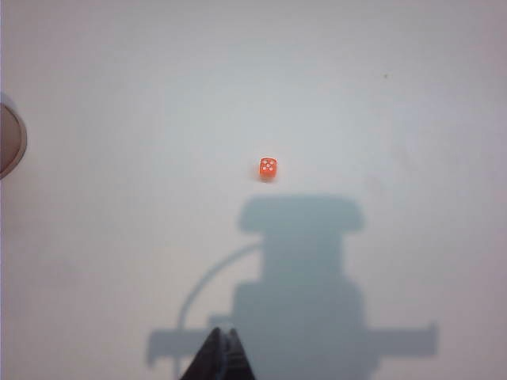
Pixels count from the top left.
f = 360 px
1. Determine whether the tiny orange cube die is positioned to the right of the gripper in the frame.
Yes
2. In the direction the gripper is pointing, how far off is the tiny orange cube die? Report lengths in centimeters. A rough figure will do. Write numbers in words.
Seventeen centimetres
